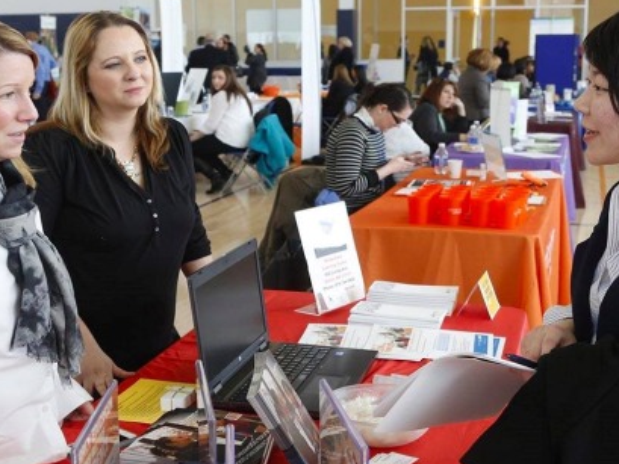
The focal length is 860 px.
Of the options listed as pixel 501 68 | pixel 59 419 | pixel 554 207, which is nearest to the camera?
pixel 59 419

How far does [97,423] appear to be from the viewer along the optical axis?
979mm

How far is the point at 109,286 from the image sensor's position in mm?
2149

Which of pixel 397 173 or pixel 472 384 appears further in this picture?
pixel 397 173

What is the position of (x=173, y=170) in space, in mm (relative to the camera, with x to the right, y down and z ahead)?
(-354, -161, 2245)

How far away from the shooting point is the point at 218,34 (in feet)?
56.3

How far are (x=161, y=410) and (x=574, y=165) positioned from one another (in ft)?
20.6

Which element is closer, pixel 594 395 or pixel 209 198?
pixel 594 395

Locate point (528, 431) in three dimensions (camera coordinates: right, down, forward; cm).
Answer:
(28, 26, 112)

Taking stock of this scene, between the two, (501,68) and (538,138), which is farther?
(501,68)

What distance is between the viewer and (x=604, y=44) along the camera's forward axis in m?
1.33

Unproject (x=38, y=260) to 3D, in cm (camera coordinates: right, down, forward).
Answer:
(-45, 5, 144)

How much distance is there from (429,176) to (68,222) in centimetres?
280

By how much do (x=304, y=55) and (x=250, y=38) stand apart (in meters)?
11.2

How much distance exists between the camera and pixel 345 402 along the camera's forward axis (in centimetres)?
154

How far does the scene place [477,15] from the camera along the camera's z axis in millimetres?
16120

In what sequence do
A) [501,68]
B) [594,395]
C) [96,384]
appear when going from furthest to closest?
[501,68]
[96,384]
[594,395]

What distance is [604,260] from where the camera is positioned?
144 cm

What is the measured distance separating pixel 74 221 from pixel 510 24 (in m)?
15.1

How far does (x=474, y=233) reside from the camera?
327cm

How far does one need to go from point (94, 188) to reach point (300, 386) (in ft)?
2.46

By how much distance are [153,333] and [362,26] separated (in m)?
14.9

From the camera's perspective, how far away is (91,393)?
1879mm
